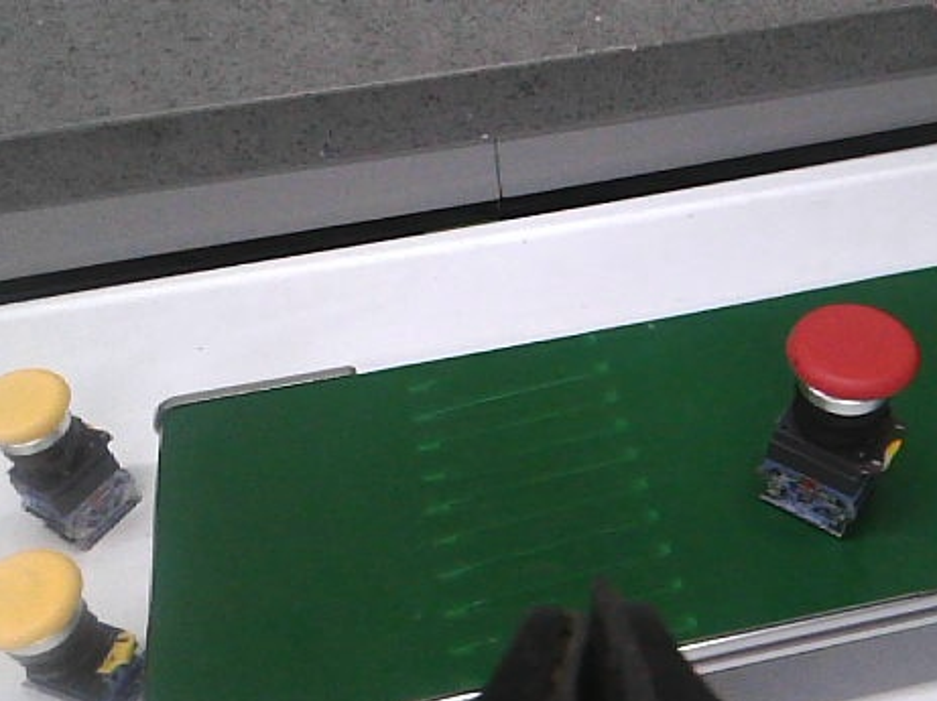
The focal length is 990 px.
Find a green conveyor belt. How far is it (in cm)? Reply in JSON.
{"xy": [360, 529], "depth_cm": 35.5}
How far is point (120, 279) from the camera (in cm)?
55.5
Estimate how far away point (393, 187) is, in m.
0.544
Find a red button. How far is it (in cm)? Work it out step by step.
Position in the image: (848, 350)
Edges: (787, 352), (919, 352)
Size in pixels = 919 − 787 = 132 px
Real size ≈ 3.7 cm
Depth = focal length × real size / size in pixels = 990 × 3.7 / 132 = 27.8 cm
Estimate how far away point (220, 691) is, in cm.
31.7
